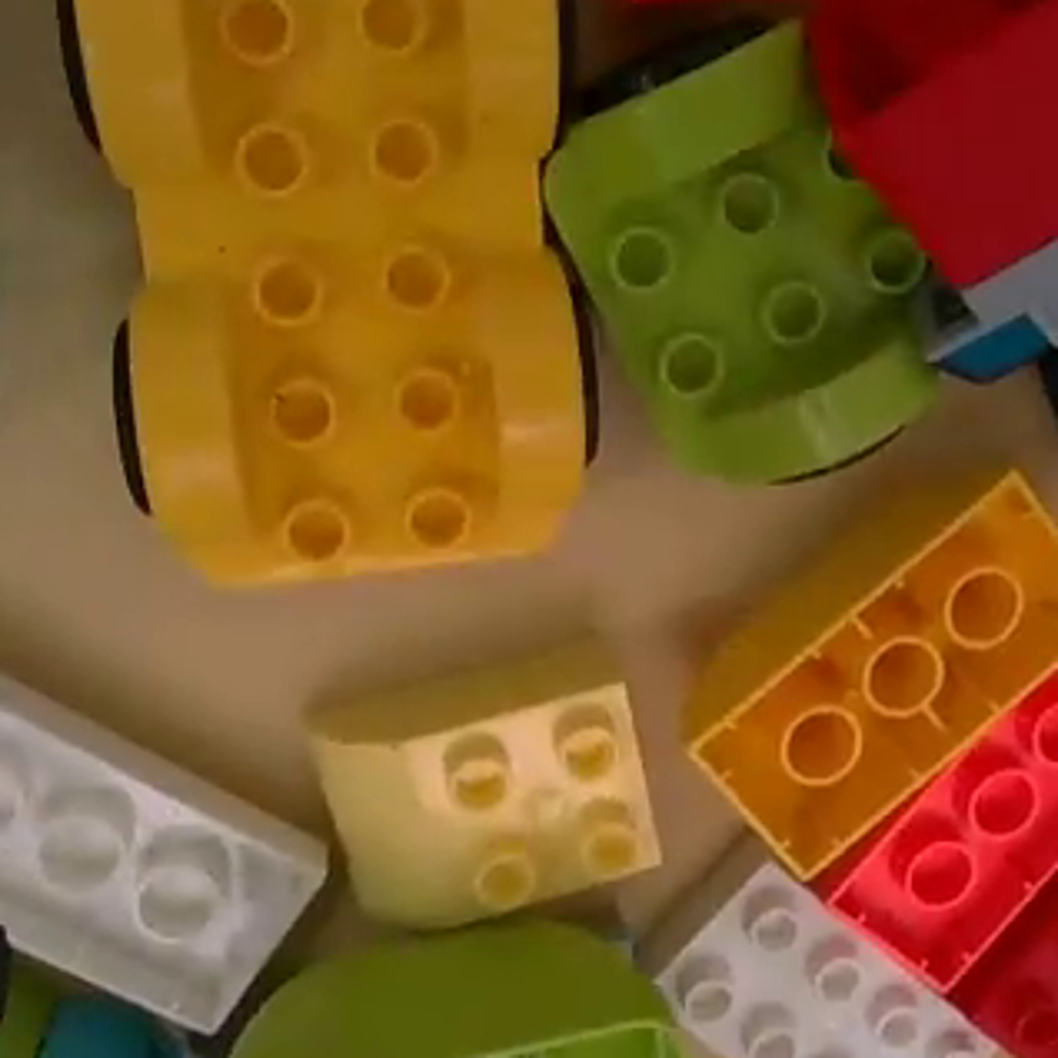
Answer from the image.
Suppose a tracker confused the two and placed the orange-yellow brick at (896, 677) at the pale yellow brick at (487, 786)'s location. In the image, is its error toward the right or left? left
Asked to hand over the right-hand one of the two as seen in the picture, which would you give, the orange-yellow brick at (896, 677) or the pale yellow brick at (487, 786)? the orange-yellow brick
